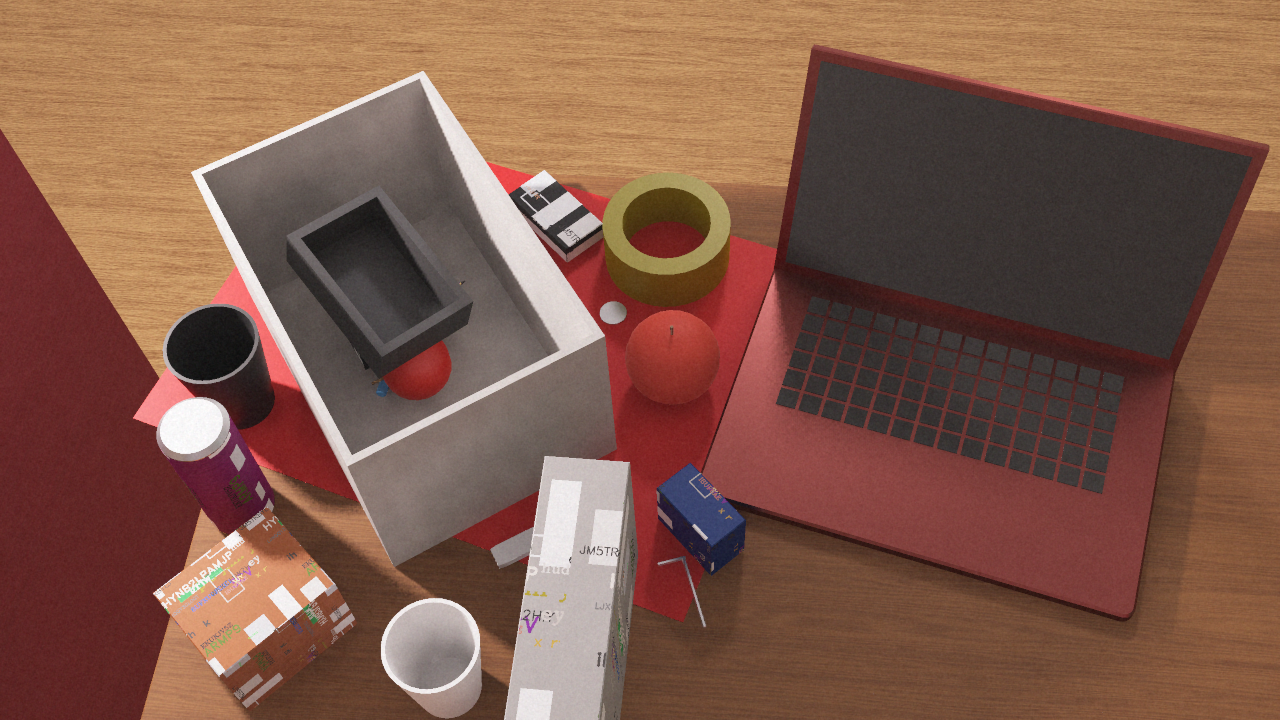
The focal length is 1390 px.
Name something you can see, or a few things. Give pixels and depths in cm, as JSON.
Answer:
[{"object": "box", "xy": [257, 608], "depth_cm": 98.3}]

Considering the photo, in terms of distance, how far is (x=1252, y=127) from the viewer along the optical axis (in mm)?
2298

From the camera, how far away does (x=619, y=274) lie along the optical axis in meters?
1.191

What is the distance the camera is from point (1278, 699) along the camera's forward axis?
1002 mm

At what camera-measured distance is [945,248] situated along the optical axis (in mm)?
1136

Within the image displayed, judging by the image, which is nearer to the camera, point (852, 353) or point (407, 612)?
point (407, 612)

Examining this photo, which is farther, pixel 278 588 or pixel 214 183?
pixel 214 183

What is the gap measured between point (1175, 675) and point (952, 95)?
460 millimetres

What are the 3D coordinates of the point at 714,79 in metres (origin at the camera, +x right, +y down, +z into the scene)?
(0.129, -0.484, 2.396)

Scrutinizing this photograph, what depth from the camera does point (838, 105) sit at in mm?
1092

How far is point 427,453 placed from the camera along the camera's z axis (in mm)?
978

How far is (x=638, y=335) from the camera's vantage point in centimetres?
111.1

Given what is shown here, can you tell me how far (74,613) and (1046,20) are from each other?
1.842 m

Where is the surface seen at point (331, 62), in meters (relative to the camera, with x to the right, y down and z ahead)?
(-0.545, -0.525, 2.449)

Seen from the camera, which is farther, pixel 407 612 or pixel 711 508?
pixel 711 508

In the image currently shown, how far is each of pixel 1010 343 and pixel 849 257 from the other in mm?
151

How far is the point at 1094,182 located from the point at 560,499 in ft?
1.572

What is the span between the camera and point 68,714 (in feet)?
5.026
